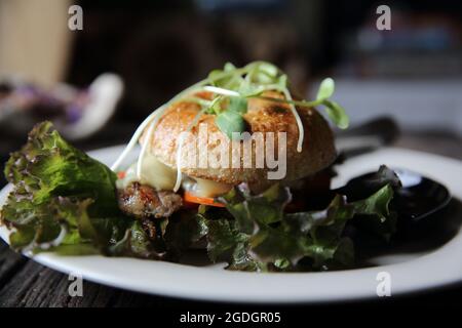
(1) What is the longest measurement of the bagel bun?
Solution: 103 mm
